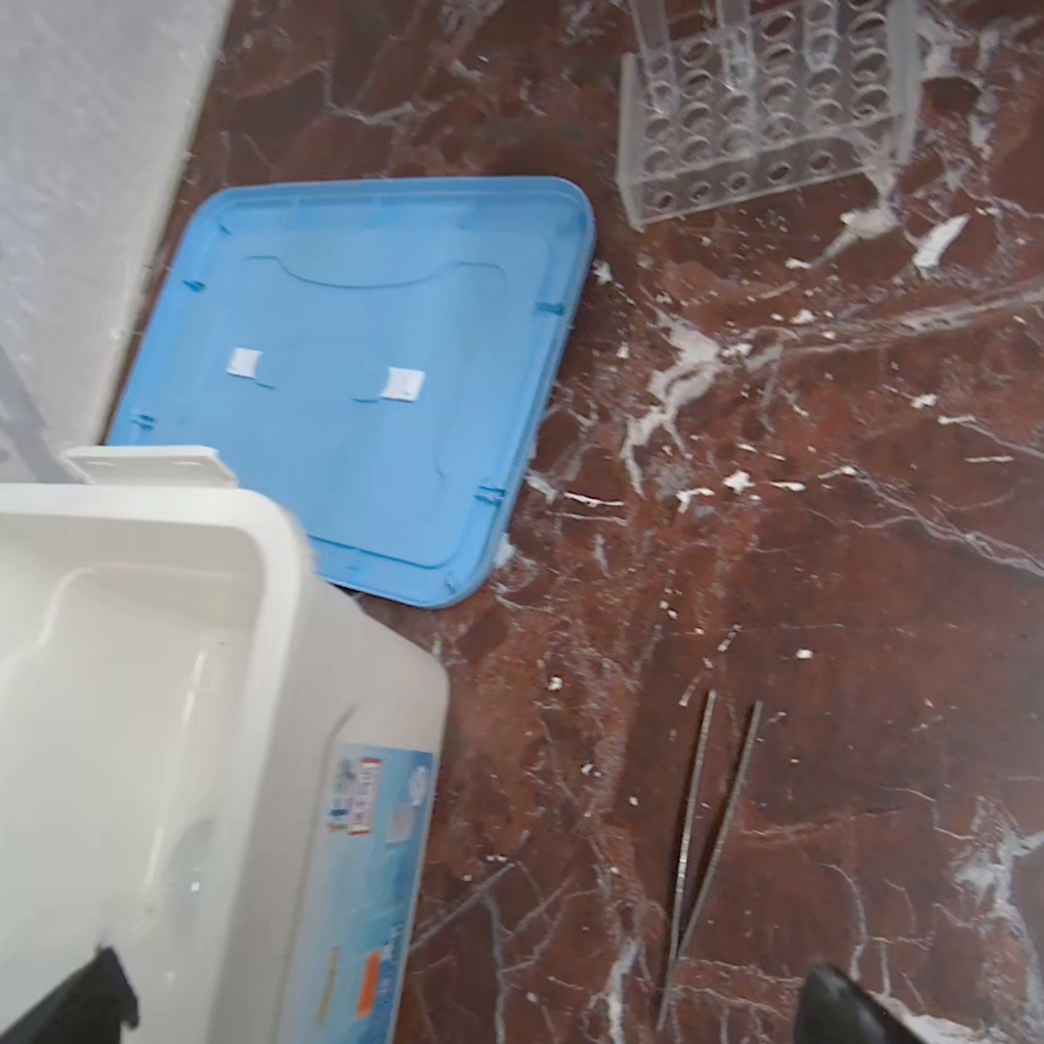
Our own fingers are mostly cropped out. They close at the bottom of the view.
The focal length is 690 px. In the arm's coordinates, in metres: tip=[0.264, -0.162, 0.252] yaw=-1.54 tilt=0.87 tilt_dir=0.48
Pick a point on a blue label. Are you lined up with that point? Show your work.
Blue label: at (348, 958)
Spot straight below the gripper: (701, 887)
Gap right in the image ≈ -0.135 m
Gap up in the image ≈ -0.024 m
Image right, in the arm's axes = (cos(yaw), sin(yaw)) = (cos(-1.54), sin(-1.54)) = (0.031, -1.000)
Image up, in the arm's axes = (-sin(yaw), cos(yaw)) = (1.000, 0.031)
Move = gap right × image right + gap up × image up = -0.135 × (0.031, -1.000) + (-0.024) × (1.000, 0.031) = (-0.028, 0.134) m
Goal = tip + move = (0.264, -0.162) + (-0.028, 0.134) = (0.236, -0.028) m
Distance to move = √((-0.028)² + 0.134²) = 0.137 m
Lined up (within 0.02 m)? 0.137 ≥ 0.02, so no
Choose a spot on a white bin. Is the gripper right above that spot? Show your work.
White bin: at (143, 732)
Spot straight below the gripper: (701, 887)
Gap right in the image ≈ -0.316 m
Gap up in the image ≈ 0.081 m
Image right, in the arm's axes = (cos(yaw), sin(yaw)) = (cos(-1.54), sin(-1.54)) = (0.031, -1.000)
Image up, in the arm's axes = (-sin(yaw), cos(yaw)) = (1.000, 0.031)
Move = gap right × image right + gap up × image up = -0.316 × (0.031, -1.000) + 0.081 × (1.000, 0.031) = (0.071, 0.319) m
Goal = tip + move = (0.264, -0.162) + (0.071, 0.319) = (0.335, 0.157) m
Distance to move = √(0.071² + 0.319²) = 0.327 m
Lined up (within 0.02 m)? 0.327 ≥ 0.02, so no
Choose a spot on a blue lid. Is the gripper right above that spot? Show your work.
Blue lid: at (362, 314)
Spot straight below the gripper: (701, 887)
Gap right in the image ≈ -0.176 m
Gap up in the image ≈ 0.330 m
Image right, in the arm's axes = (cos(yaw), sin(yaw)) = (cos(-1.54), sin(-1.54)) = (0.031, -1.000)
Image up, in the arm's axes = (-sin(yaw), cos(yaw)) = (1.000, 0.031)
Move = gap right × image right + gap up × image up = -0.176 × (0.031, -1.000) + 0.330 × (1.000, 0.031) = (0.325, 0.186) m
Goal = tip + move = (0.264, -0.162) + (0.325, 0.186) = (0.589, 0.024) m
Distance to move = √(0.325² + 0.186²) = 0.374 m
Lined up (within 0.02 m)? 0.374 ≥ 0.02, so no
